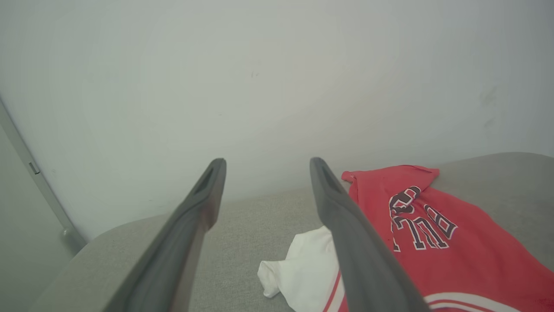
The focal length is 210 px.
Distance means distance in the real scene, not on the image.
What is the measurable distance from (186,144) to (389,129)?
59.8 centimetres

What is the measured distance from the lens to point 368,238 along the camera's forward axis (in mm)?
62

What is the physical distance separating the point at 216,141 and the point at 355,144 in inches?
16.14

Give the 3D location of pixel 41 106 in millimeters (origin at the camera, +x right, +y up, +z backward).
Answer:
(-604, 113, -511)

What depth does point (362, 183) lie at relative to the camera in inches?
17.15

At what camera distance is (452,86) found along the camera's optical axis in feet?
2.000

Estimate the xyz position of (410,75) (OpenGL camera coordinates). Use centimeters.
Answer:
(37.9, 21.2, -58.5)

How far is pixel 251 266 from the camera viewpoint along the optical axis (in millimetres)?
293

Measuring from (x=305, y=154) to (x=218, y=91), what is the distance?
0.984 feet

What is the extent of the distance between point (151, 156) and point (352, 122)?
580 millimetres

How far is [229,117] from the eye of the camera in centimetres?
57.2

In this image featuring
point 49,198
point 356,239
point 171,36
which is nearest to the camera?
point 356,239

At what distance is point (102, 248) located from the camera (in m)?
0.384

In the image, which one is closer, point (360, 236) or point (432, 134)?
point (360, 236)

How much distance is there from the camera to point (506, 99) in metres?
0.643

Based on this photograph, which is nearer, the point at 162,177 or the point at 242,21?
the point at 242,21

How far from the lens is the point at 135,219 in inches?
25.85
